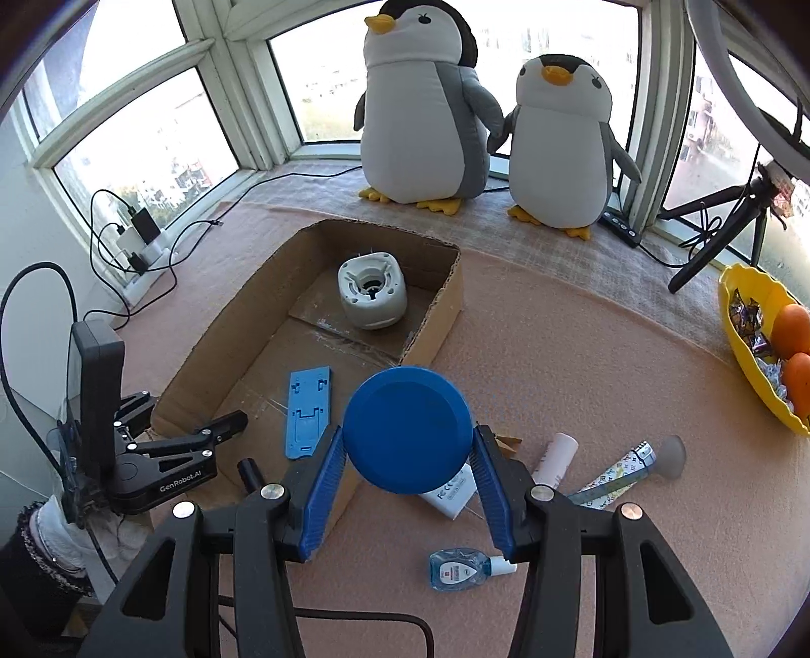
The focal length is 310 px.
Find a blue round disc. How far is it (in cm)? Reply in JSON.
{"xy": [406, 423], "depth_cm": 11.0}
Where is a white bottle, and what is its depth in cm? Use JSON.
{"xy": [561, 451], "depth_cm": 18.4}
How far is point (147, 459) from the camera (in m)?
0.142
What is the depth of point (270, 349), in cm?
28.4
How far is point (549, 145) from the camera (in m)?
0.246
